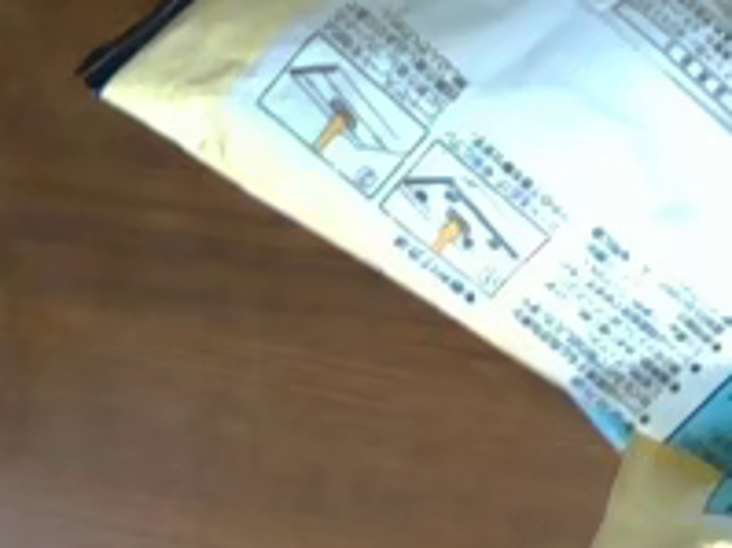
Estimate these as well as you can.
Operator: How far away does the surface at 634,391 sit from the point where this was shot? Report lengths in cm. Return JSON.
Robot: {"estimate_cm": 25.3}
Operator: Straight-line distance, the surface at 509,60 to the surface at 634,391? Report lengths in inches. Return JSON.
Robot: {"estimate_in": 3.0}
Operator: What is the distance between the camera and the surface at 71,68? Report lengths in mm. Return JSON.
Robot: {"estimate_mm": 303}
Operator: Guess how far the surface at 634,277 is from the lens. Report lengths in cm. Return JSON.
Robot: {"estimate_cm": 24.1}
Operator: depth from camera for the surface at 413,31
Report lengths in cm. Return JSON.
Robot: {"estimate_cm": 23.9}
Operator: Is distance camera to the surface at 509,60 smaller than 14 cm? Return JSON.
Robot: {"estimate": false}
